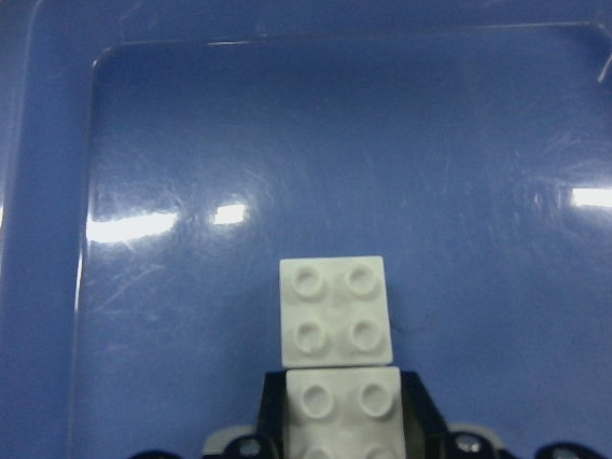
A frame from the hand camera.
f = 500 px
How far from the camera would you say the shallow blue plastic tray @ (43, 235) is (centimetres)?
16.6 centimetres
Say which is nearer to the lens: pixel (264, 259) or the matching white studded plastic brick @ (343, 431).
the matching white studded plastic brick @ (343, 431)
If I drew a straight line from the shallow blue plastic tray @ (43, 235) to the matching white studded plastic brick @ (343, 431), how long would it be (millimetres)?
114 millimetres
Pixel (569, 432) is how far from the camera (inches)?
6.2 inches
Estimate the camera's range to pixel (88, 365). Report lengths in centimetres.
16.0 centimetres
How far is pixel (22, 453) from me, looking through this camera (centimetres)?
14.2 centimetres
